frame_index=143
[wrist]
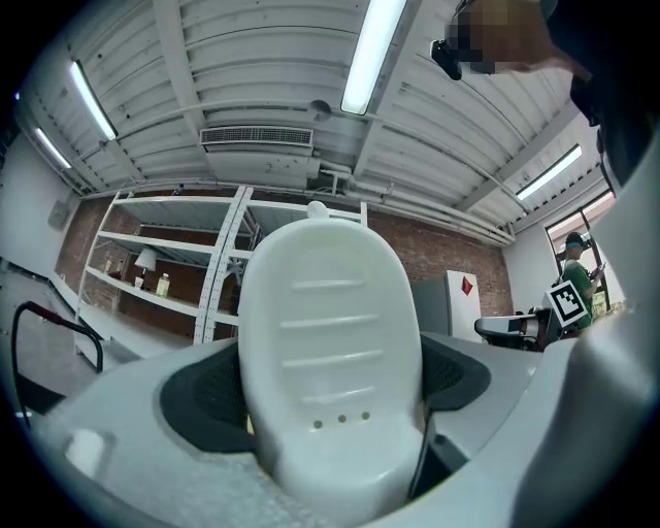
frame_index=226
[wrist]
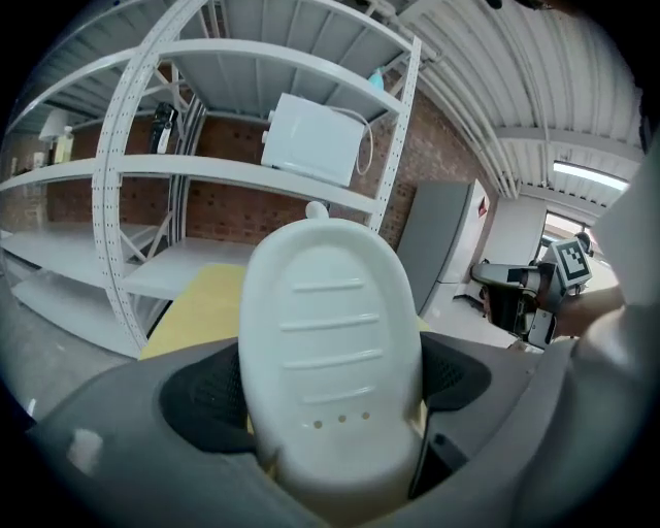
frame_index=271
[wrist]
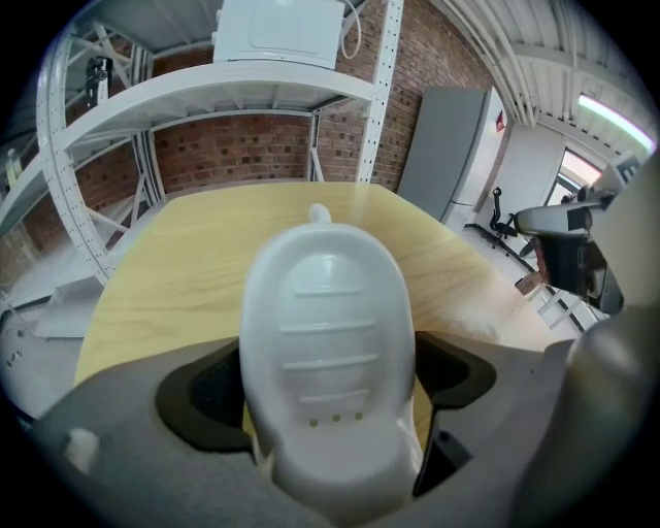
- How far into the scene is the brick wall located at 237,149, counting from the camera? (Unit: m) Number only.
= 0.70
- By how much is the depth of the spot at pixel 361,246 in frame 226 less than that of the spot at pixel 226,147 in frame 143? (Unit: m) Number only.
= 1.19
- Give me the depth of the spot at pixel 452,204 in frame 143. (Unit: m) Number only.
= 2.16
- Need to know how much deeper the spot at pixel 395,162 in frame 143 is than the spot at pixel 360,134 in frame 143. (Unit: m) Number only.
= 0.27
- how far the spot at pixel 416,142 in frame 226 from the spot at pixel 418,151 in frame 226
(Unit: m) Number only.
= 0.08
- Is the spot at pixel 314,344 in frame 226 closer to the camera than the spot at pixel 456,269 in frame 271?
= yes
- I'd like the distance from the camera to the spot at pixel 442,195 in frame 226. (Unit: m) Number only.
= 1.06
